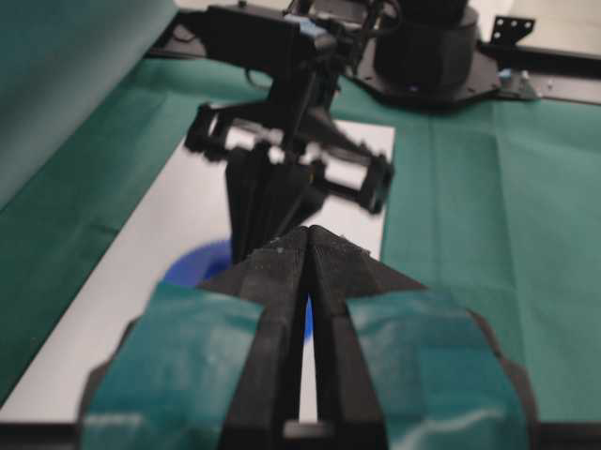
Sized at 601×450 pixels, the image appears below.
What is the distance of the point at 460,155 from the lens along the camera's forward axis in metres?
0.55

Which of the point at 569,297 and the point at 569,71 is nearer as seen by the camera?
the point at 569,297

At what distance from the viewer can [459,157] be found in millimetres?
551

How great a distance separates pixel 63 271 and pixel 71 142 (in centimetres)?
18.4

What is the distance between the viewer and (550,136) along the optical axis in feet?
1.92

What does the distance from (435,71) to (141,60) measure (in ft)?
1.10

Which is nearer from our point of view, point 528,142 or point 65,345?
point 65,345

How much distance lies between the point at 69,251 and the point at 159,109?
9.14 inches

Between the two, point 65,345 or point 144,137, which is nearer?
point 65,345

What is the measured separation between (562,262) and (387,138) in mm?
204

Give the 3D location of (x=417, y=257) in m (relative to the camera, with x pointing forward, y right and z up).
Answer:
(0.433, 0.092, -0.027)

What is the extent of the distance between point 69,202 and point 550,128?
459mm

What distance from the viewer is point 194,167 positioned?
1.706ft

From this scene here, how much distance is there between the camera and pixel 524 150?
56.6cm

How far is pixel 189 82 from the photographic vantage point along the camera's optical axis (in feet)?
2.14

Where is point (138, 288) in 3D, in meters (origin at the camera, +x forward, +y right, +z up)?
(0.395, -0.100, -0.045)

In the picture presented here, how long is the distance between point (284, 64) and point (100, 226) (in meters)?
0.21

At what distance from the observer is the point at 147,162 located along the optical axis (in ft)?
1.73

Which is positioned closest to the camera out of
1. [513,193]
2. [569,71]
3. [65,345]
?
[65,345]

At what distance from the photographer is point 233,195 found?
13.33 inches

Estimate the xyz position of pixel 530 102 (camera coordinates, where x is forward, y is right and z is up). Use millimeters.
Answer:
(635, 256, 126)

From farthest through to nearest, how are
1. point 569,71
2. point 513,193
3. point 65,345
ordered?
point 569,71 → point 513,193 → point 65,345

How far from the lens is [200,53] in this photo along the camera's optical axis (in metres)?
0.72
